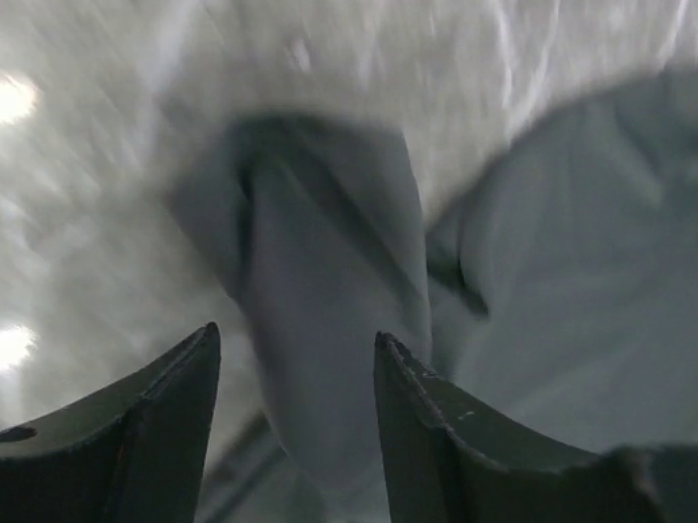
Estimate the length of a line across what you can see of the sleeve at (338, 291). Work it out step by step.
Physical size ≈ 8.1 cm
Opposite edges: (249, 333), (425, 251)
Size in pixels = √((425 - 249)² + (333 - 251)²) = 194 px
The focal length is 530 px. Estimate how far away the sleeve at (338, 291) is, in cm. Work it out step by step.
Depth = focal length × physical size / size in pixels = 530 × 8.1 / 194 = 22.1 cm
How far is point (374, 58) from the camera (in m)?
0.202
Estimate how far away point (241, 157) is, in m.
0.193
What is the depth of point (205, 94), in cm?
18.2
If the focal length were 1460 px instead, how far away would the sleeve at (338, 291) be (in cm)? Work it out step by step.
Depth = focal length × physical size / size in pixels = 1460 × 8.1 / 194 = 61.0 cm
